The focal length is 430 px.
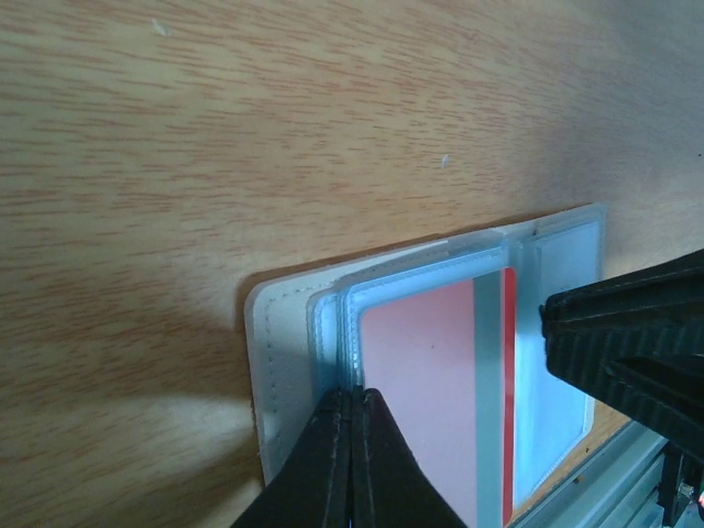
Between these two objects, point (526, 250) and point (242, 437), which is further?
point (526, 250)

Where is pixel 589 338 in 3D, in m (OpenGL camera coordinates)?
(0.062, -0.020, -0.111)

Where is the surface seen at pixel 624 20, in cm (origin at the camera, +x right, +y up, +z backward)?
(10.7, 9.3, -16.5)

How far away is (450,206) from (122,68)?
0.08 metres

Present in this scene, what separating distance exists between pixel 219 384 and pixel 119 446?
0.02 m

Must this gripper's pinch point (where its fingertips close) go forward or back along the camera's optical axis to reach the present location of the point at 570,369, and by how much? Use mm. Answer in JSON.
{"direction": "forward", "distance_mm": 22}

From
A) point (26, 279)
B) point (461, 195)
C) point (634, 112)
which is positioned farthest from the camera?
point (634, 112)

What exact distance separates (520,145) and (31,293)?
130mm

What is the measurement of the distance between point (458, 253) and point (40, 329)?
93 millimetres

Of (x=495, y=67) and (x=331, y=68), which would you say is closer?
(x=331, y=68)

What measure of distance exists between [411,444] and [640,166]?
0.18m

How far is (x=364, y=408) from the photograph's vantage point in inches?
3.25

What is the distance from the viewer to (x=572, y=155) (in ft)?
0.51

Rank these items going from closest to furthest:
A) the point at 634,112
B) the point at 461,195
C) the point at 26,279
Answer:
the point at 26,279 → the point at 461,195 → the point at 634,112

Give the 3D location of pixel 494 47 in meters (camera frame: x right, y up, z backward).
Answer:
(0.040, 0.059, -0.118)

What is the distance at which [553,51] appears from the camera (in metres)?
0.14

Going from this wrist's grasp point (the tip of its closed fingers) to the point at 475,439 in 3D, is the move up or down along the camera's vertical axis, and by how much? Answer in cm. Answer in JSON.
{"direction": "down", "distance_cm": 1.9}

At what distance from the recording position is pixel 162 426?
0.250ft

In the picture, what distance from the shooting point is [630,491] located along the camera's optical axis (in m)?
0.28

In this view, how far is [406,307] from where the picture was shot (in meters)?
0.10

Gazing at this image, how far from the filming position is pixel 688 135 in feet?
0.77

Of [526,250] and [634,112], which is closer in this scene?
[526,250]

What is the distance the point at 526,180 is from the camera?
13.9 cm

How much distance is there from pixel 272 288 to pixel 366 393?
3.0cm

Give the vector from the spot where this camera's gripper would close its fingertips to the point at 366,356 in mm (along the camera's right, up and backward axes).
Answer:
(3, 12, -2)

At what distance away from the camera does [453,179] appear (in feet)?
0.38

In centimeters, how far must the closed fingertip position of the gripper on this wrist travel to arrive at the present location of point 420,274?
3.6
